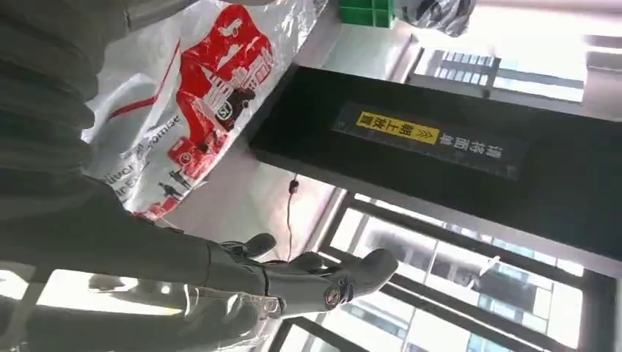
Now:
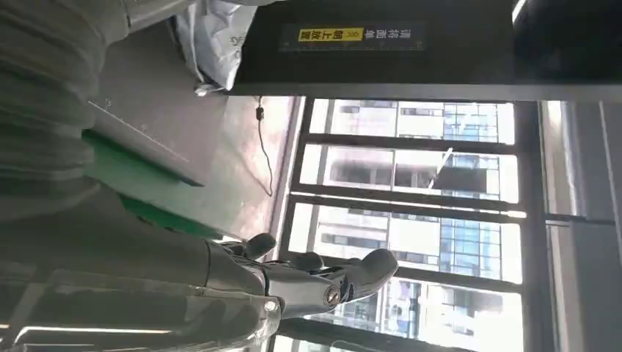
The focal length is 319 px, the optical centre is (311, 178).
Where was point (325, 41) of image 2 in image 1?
[388, 133]
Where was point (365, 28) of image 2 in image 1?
[442, 131]
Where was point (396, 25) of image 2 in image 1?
[485, 137]
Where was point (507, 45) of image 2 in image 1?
out of view
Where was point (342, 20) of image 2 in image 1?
[416, 114]
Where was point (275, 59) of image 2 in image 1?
[323, 137]
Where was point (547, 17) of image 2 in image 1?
out of view
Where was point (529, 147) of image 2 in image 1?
[601, 287]
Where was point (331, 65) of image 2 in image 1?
[387, 164]
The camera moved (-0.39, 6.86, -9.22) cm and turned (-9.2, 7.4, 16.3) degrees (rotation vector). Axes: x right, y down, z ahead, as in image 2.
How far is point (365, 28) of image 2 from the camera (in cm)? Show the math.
Match in image 1: (442, 131)
Lens distortion: small
Corrected for the turn = (442, 131) rotated by (9.2, -7.4, -16.3) degrees = (376, 51)
Disparity in y = 51 − 28 = 23 px
Pixels from centre = 51 − 178 = -127 px
Depth = (focal length × move down − pixels from centre × move ahead) / disparity = (319 × 6.86 − (-127) × (-9.22)) / 23 = (2188.34 − 1170.94) / 23 = 1017.4 / 23 = 44.2 cm
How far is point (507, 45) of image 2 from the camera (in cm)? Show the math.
Match in image 1: out of view, so can't triangulate
Estimated depth ≈ 38.6 cm
